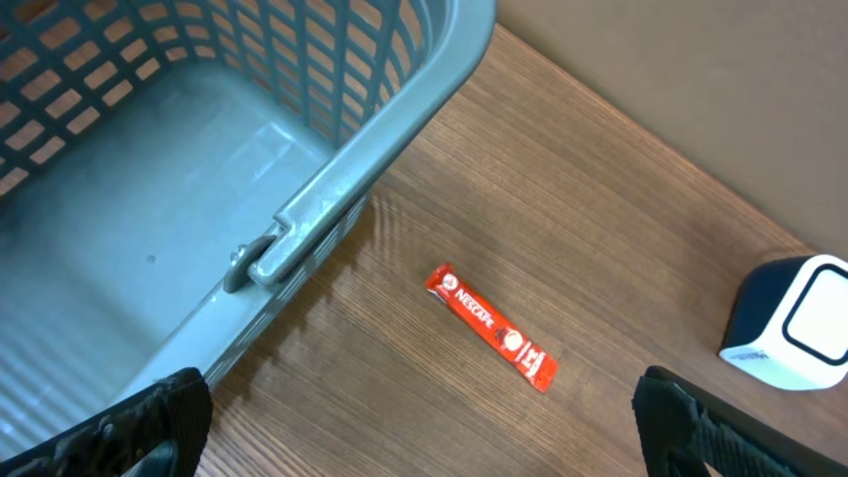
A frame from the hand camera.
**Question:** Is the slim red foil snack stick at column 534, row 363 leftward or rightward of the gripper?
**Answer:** right

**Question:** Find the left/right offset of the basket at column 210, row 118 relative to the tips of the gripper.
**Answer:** 20.4 centimeters to the left

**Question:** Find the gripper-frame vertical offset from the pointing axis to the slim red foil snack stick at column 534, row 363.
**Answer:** 22.1 centimeters down

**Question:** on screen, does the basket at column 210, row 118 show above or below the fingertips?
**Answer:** above

